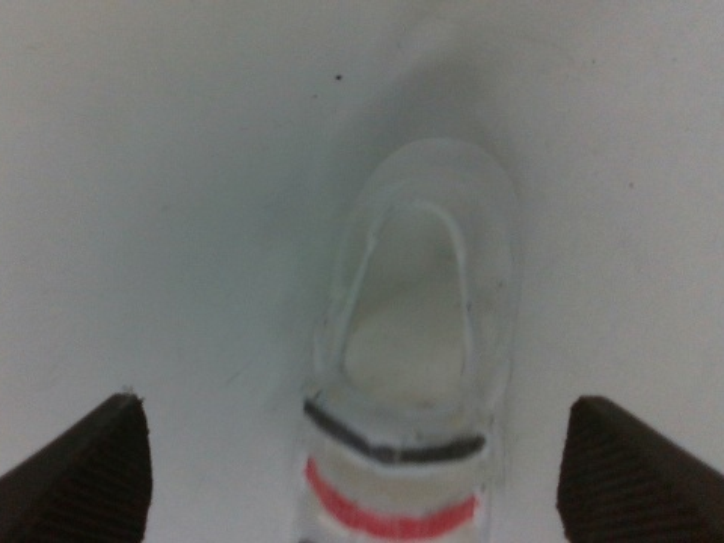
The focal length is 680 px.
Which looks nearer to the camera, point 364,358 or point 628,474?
point 628,474

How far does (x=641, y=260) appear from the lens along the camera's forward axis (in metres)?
0.179

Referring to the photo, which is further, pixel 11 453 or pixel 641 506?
pixel 11 453

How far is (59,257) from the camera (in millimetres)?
187

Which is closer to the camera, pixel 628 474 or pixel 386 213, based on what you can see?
pixel 628 474

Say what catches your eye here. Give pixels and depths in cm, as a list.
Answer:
- shoe (414, 347): 18.1 cm

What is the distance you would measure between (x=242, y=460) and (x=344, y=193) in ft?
0.259

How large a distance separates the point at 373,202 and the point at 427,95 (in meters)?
0.031

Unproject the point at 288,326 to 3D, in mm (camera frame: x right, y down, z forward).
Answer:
(-20, 15, 182)

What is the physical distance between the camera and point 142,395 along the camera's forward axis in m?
0.187

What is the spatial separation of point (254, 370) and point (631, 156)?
0.111 meters

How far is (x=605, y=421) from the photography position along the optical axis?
0.109 meters

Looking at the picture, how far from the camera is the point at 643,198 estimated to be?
17.8 centimetres

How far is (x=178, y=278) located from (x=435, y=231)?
2.75 inches

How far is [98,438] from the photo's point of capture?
9.6 centimetres

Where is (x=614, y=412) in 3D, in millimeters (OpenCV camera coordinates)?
(40, 23, 113)

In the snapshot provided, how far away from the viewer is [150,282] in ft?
0.602

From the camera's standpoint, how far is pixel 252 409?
185 mm
